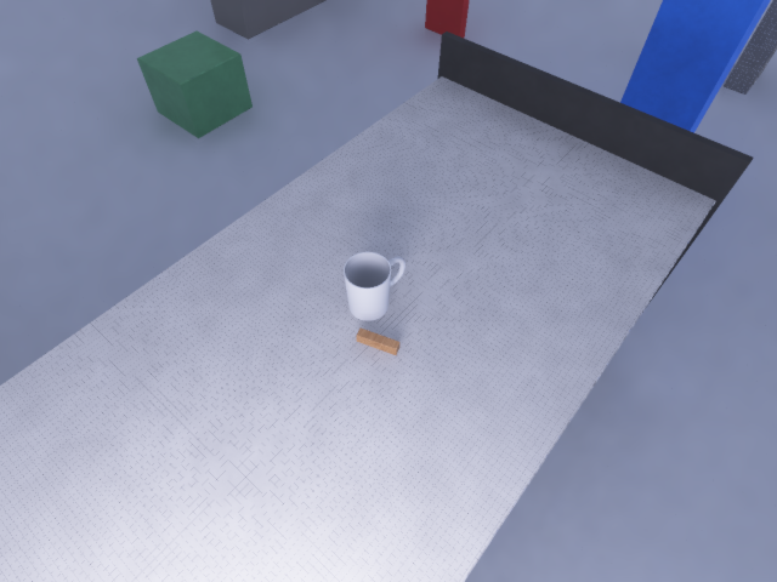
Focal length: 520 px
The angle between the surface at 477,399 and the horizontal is 0°.
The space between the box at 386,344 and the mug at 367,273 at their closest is 1.0 inches.
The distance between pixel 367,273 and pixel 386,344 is 5.3 inches.
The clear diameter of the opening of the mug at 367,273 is 2.9 inches.
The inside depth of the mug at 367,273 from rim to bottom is 3.7 inches.
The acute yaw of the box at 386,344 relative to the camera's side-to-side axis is 22°.
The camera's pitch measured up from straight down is 37°.
